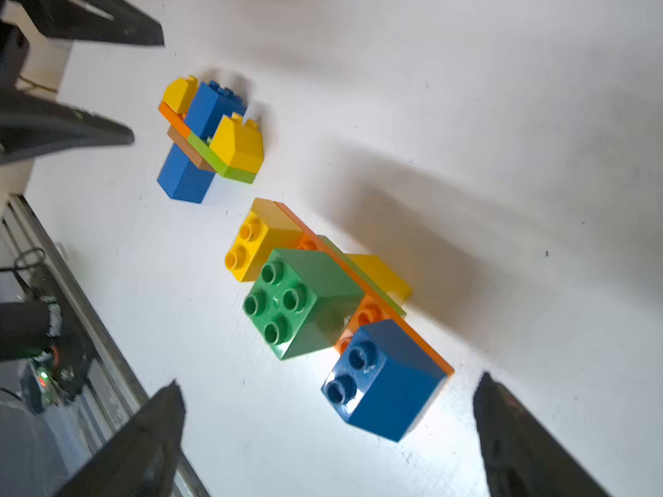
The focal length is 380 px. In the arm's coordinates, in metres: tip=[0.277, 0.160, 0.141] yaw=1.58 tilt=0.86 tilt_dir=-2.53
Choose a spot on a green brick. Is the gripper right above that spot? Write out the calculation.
Green brick: at (301, 303)
Spot straight below the gripper: (404, 370)
Gap right in the image ~ -0.037 m
Gap up in the image ~ 0.021 m
Image right, in the arm's axes = (cos(yaw), sin(yaw)) = (cos(1.58), sin(1.58)) = (-0.009, 1.000)
Image up, in the arm's axes = (-sin(yaw), cos(yaw)) = (-1.000, -0.009)
Move = gap right * image right + gap up * image up = -0.037 * (-0.009, 1.000) + 0.021 * (-1.000, -0.009) = (-0.021, -0.037) m
New position = tip + move = (0.277, 0.160) + (-0.021, -0.037) = (0.256, 0.123) m
Length of the move = sqrt((-0.021)**2 + (-0.037)**2) = 0.043 m
Lined up (within 0.02 m)? 0.043 >= 0.02, so no
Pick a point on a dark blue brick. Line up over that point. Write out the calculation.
Dark blue brick: at (215, 101)
Spot straight below the gripper: (404, 370)
Gap right in the image ~ -0.175 m
Gap up in the image ~ 0.166 m
Image right, in the arm's axes = (cos(yaw), sin(yaw)) = (cos(1.58), sin(1.58)) = (-0.009, 1.000)
Image up, in the arm's axes = (-sin(yaw), cos(yaw)) = (-1.000, -0.009)
Move = gap right * image right + gap up * image up = -0.175 * (-0.009, 1.000) + 0.166 * (-1.000, -0.009) = (-0.164, -0.176) m
New position = tip + move = (0.277, 0.160) + (-0.164, -0.176) = (0.113, -0.016) m
Length of the move = sqrt((-0.164)**2 + (-0.176)**2) = 0.241 m
Lined up to begin with (within 0.02 m)? 0.241 >= 0.02, so no
